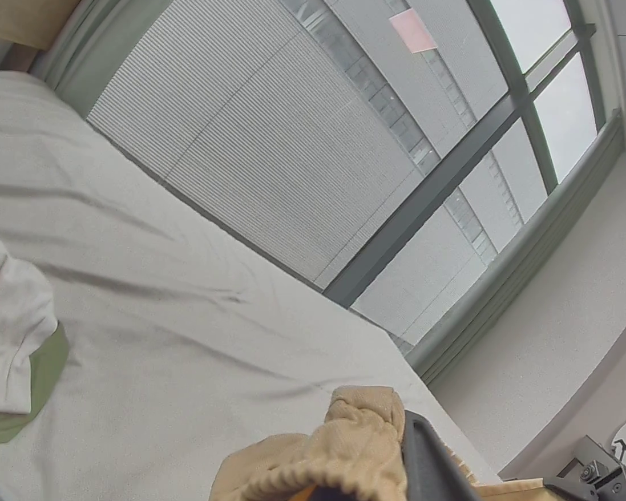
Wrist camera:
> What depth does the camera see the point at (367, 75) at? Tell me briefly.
1.18 m, roughly.
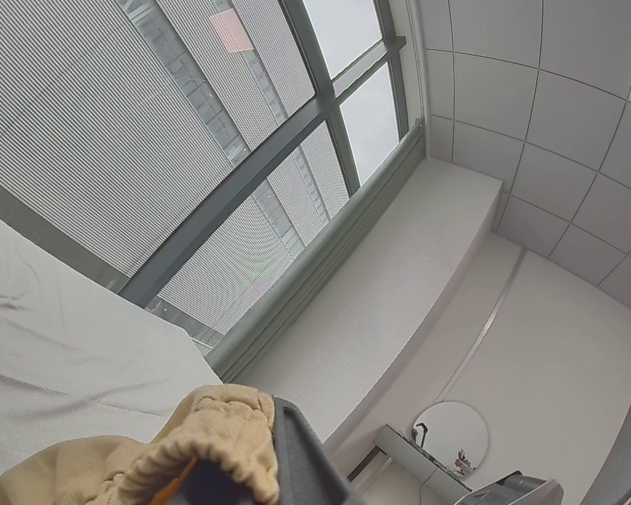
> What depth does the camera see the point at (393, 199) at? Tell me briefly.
2.55 m, roughly.
